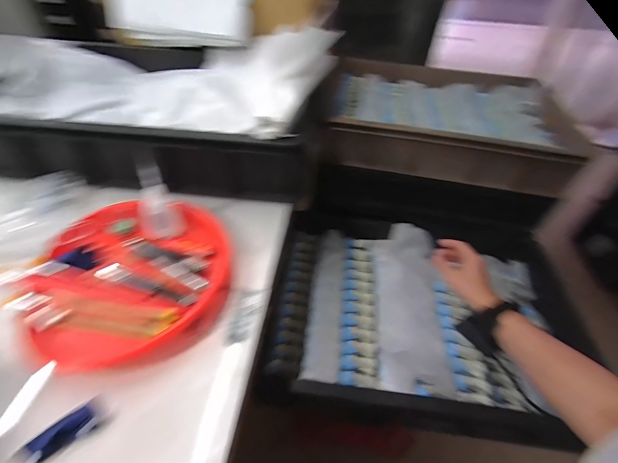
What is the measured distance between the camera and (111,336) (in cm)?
35.0

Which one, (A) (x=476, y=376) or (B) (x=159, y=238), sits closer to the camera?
(B) (x=159, y=238)

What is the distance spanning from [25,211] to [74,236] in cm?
12.4

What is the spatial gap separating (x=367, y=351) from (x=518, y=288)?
0.408 metres

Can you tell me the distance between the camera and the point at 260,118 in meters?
0.449

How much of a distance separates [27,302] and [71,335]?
7.6 centimetres

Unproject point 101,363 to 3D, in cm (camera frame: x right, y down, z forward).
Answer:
(-22.2, 14.2, 33.1)

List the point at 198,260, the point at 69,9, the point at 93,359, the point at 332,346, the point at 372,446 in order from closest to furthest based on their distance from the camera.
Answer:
1. the point at 93,359
2. the point at 198,260
3. the point at 332,346
4. the point at 372,446
5. the point at 69,9

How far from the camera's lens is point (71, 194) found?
1.668 feet

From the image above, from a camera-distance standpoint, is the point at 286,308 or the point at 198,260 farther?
the point at 286,308

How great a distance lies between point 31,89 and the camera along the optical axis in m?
0.584

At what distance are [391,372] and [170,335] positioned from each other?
0.357 metres

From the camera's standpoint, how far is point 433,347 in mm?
546

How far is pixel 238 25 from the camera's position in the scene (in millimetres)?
655

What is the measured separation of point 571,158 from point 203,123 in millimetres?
689

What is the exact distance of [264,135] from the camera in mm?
454

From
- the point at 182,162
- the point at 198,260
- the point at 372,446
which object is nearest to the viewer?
the point at 198,260

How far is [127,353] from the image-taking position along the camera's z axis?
34.1 cm

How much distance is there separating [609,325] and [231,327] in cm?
152.8

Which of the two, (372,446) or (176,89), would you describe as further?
(372,446)

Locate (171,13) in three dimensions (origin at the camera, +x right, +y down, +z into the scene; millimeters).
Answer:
(-299, -475, 673)

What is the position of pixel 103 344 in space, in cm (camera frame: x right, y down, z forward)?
(-22.9, 12.6, 34.3)

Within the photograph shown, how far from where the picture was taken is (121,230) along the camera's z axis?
448 mm
